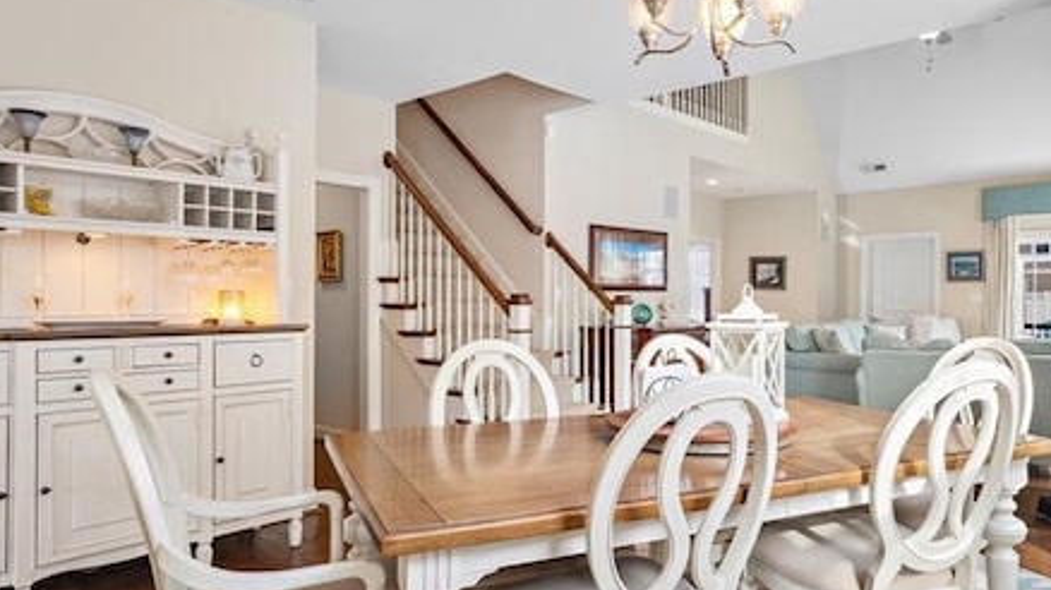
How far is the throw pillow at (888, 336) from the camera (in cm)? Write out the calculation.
Endpoints: (864, 343), (913, 344)
Physical span ≈ 38.2 cm
Apparent span = √((913 - 864)² + (344 - 343)²) = 49 px
Focal length ≈ 720 px
Distance from the camera = focal length · physical span / apparent span = 720 · 38.2 / 49 = 561.3 cm
